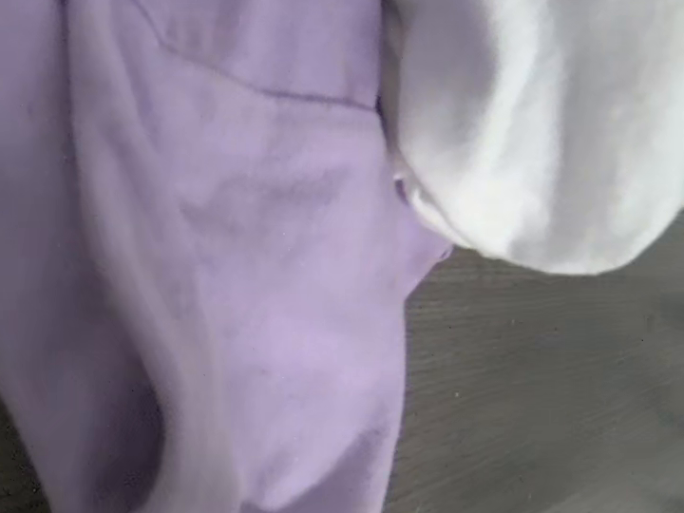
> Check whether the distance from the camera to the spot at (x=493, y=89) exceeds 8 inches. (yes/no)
No
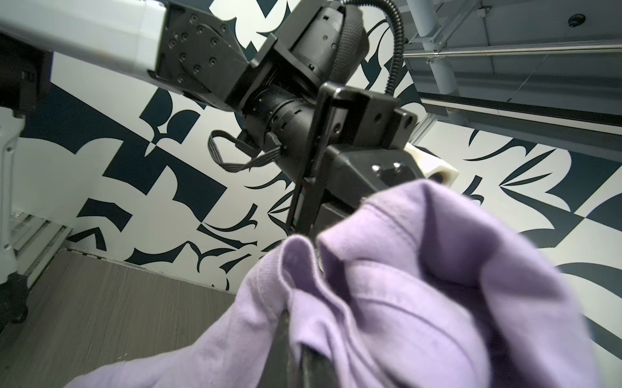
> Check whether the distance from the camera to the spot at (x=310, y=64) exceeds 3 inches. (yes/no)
Yes
